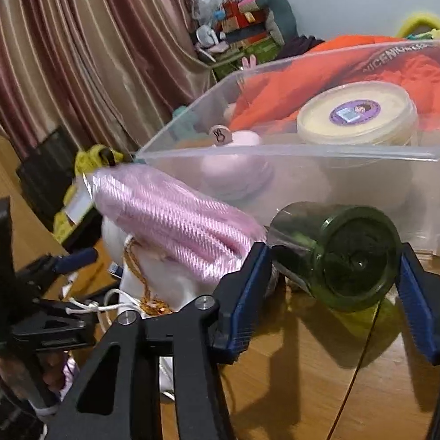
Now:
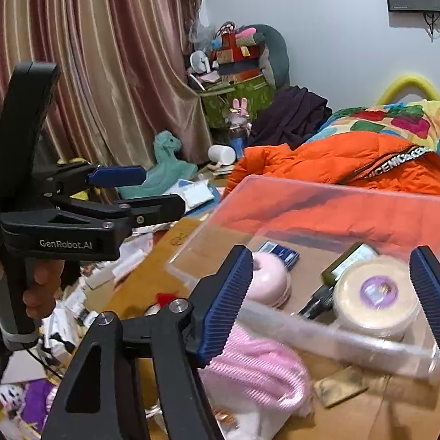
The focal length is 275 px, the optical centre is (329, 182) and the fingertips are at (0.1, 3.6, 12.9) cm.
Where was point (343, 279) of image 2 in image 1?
[309, 108]
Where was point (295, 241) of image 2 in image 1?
[285, 129]
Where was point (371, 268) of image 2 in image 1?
[344, 97]
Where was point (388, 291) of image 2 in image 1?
[367, 109]
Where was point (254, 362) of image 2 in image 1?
[195, 216]
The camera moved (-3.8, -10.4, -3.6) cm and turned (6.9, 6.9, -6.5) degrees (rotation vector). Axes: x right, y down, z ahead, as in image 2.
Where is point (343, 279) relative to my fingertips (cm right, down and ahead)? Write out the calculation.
Match in image 1: (309, 108)
Lens distortion: small
Without the rotation = (309, 108) rotated by (-6.9, -6.9, 6.5) degrees = (283, 138)
Disparity in y = 138 - 279 = -141 px
Pixels from centre = 138 - 182 = -44 px
Depth = (focal length * move down - pixels from centre * move ahead) / disparity = (275 * (-10.4) - (-44) * (-3.6)) / (-141) = (-2860 - 158.4) / (-141) = -3018.4 / (-141) = 21.4 cm
Right of the camera ≈ 1.2 cm
Down from the camera ≈ 7.9 cm
From the fingertips = (right, down, depth) - fingertips = (1.2, 7.9, 21.4) - (0.1, 3.6, 12.9) = (1.1, 4.3, 8.5) cm
Between the fingers? no
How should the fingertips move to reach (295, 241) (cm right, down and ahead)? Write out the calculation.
Match in image 1: (285, 129)
Lens distortion: small
Without the rotation = (285, 129) rotated by (-6.9, -6.9, 6.5) degrees = (256, 155)
Disparity in y = 155 - 241 = -86 px
Pixels from centre = 155 - 182 = -27 px
Depth = (focal length * move down - pixels from centre * move ahead) / disparity = (275 * (-10.4) - (-27) * (-3.6)) / (-86) = (-2860 - 97.2) / (-86) = -2957.2 / (-86) = 34.4 cm
Right of the camera = (x - centre x) * depth / focal length = (295 - 329) * 34.4 / 275 = -4.3 cm
Down from the camera = (y - centre y) * depth / focal length = (241 - 182) * 34.4 / 275 = 7.4 cm
From the fingertips = (right, down, depth) - fingertips = (-4.3, 7.4, 34.4) - (0.1, 3.6, 12.9) = (-4.4, 3.8, 21.5) cm
Between the fingers? no
